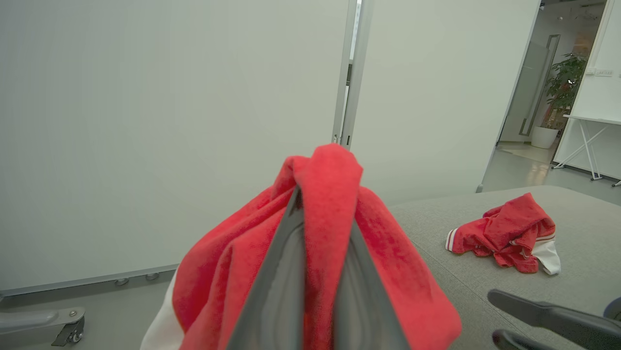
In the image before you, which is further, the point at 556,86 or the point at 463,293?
the point at 556,86

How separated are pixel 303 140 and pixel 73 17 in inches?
24.24

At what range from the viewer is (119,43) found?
0.508 metres

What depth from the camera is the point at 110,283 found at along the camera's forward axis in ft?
2.366

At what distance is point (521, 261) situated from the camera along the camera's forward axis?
0.443 meters

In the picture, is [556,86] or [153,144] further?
[556,86]

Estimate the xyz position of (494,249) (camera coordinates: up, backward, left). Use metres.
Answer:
(-0.163, -0.461, -0.361)

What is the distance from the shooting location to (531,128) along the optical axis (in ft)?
13.466

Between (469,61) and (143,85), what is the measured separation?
1176 millimetres

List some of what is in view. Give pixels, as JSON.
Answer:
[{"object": "red cloth", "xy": [388, 262]}]

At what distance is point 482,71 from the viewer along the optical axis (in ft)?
3.404

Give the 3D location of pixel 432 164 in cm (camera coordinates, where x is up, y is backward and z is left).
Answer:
(1.6, -109.5, -55.5)

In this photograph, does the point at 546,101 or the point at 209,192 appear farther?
the point at 546,101

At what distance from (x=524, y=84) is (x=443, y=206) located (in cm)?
469.5

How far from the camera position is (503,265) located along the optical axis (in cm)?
44.8

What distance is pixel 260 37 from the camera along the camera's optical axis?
63.1 centimetres

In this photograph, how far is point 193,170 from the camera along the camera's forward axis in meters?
0.667

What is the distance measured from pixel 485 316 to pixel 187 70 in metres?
0.809
